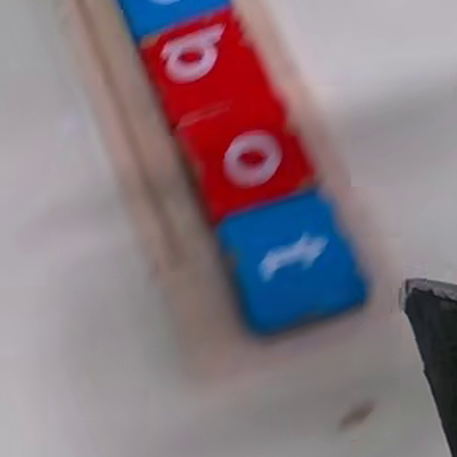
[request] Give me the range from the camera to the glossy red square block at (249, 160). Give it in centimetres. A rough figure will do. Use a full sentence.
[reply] The range from the camera to the glossy red square block at (249, 160) is 17 centimetres.
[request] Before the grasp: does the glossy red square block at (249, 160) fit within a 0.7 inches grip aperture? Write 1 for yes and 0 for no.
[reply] 0
